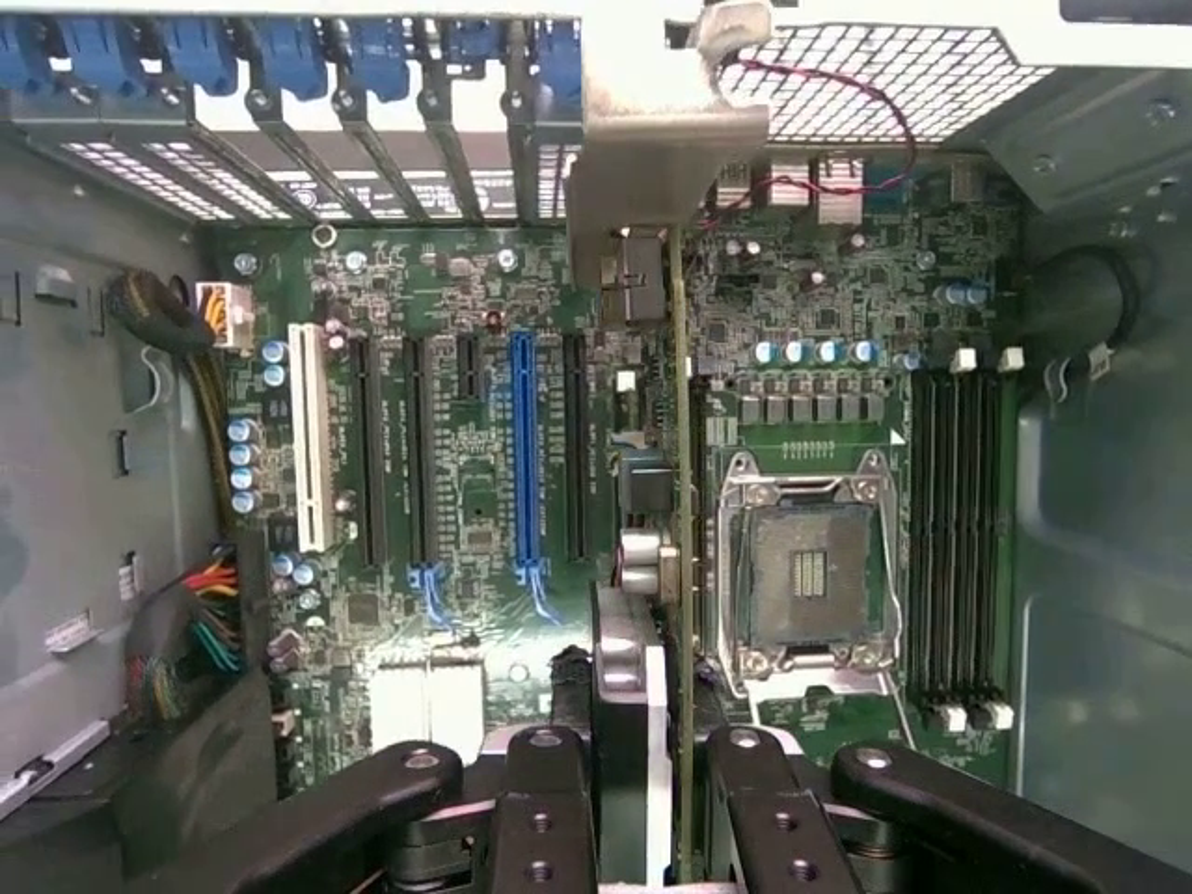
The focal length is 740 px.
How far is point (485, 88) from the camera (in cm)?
17.9
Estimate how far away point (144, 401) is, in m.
0.239
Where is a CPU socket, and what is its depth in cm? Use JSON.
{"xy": [805, 587], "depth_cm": 30.5}
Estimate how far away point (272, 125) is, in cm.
18.0
